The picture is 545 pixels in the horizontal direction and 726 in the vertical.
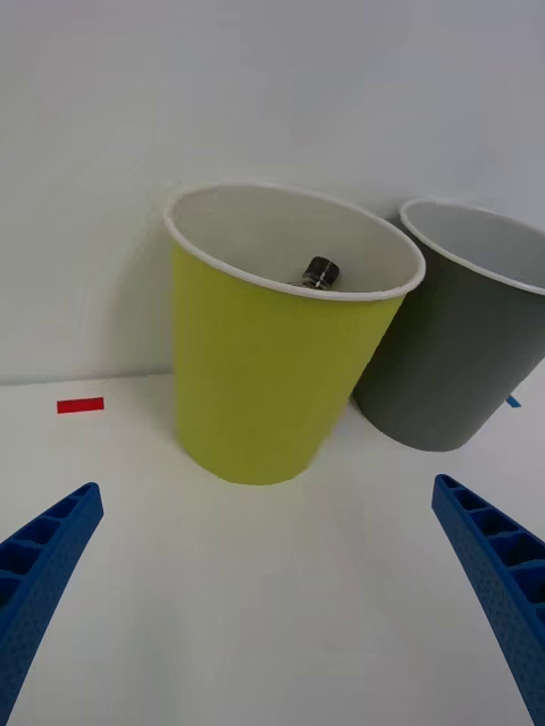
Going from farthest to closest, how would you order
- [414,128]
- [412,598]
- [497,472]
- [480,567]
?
[497,472], [414,128], [412,598], [480,567]

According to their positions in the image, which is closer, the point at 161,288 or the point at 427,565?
the point at 427,565

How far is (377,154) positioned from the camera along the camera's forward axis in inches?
17.15

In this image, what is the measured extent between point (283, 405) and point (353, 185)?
245 mm

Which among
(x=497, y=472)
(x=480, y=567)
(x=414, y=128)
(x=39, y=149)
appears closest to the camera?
(x=480, y=567)

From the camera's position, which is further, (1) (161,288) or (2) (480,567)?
(1) (161,288)

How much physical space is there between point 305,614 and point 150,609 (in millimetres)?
120

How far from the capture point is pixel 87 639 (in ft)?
1.002

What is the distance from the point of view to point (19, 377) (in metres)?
0.474

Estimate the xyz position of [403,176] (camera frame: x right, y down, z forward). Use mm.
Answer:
(138, -196, 460)

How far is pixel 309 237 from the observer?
0.447 meters

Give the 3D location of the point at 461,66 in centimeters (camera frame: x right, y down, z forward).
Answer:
(17.6, -27.6, 40.8)

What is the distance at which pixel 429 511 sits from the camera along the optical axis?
454 mm

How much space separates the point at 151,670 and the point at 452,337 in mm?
366

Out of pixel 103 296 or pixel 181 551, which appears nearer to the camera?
pixel 181 551

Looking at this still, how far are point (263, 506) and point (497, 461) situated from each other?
0.993ft

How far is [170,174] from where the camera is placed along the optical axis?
1.266 ft

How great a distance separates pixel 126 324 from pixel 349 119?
29.7 cm

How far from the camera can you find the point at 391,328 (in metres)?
0.473

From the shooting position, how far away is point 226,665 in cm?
31.1

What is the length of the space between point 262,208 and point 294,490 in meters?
0.277

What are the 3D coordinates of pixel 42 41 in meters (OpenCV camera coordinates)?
(-0.155, -0.220, 0.300)

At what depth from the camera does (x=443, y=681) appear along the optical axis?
33.1 cm
